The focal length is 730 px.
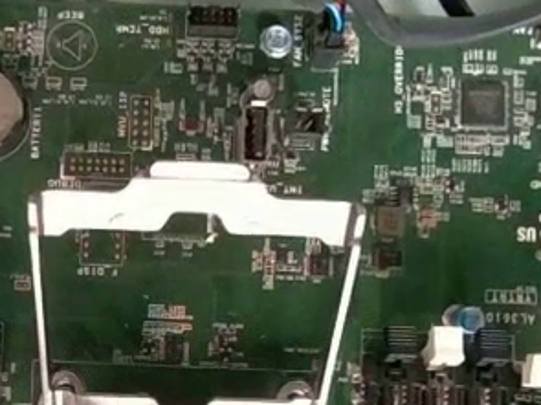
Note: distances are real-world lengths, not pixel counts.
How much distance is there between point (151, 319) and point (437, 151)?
0.267 feet

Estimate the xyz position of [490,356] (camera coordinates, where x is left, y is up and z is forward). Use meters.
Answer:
(-0.047, -0.034, 0.164)

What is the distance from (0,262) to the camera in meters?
0.168

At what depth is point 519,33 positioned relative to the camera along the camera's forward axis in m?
0.200

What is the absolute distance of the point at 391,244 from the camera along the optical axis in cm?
18.4

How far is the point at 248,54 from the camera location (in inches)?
7.40

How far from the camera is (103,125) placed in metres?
0.179

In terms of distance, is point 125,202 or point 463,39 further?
point 463,39

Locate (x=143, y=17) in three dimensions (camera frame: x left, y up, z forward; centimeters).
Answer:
(3.2, 4.6, 18.5)

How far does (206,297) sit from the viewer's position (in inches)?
6.89

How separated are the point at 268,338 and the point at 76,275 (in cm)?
4.9

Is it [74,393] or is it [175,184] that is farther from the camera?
[74,393]

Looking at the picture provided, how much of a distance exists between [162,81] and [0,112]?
40 mm

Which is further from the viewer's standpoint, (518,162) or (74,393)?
(518,162)

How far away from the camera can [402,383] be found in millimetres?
175

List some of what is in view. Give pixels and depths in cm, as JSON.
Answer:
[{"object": "motherboard", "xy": [167, 77], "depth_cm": 18.3}]

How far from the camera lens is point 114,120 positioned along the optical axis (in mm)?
179

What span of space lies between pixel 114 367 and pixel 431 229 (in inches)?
3.31
